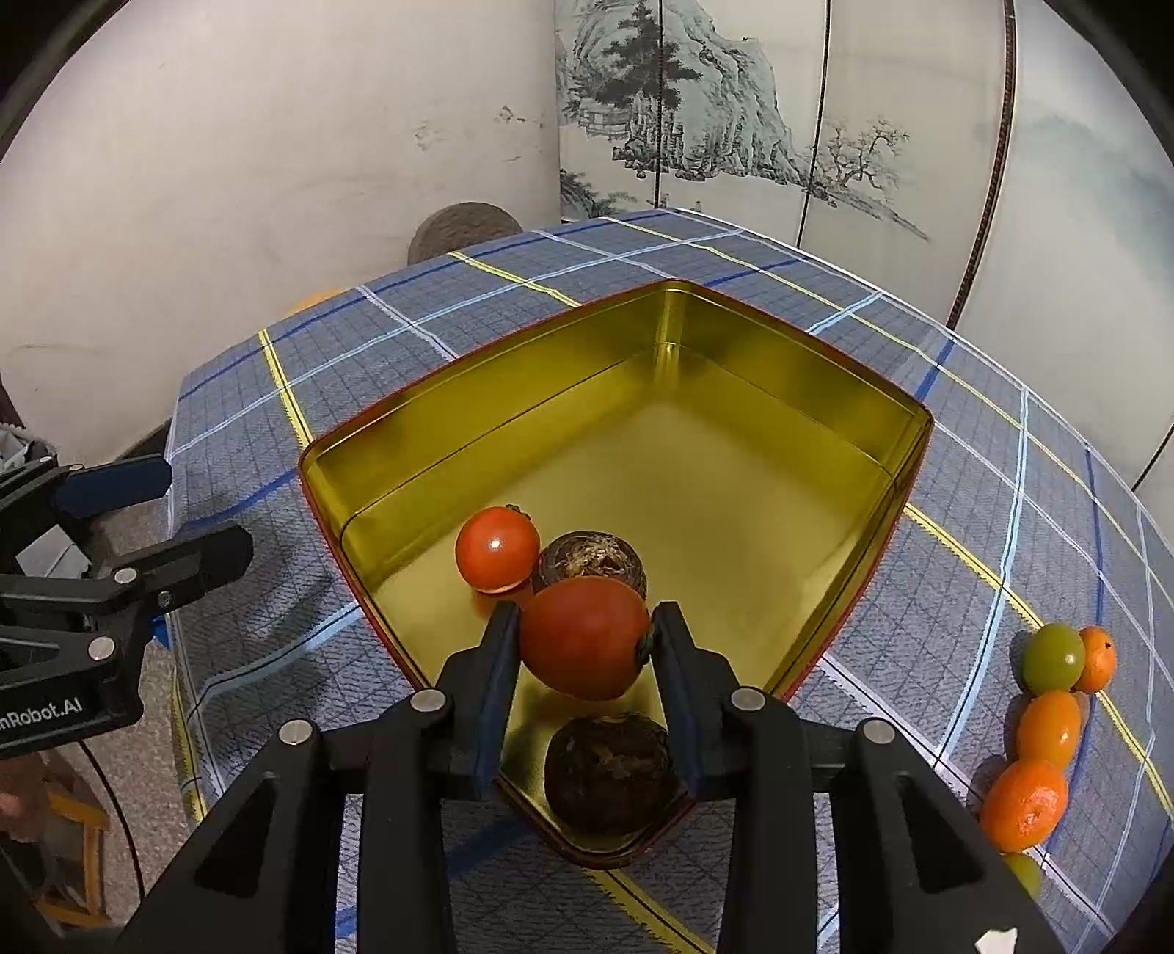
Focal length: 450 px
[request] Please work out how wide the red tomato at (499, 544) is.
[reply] 31 mm
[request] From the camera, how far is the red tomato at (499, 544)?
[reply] 151 mm
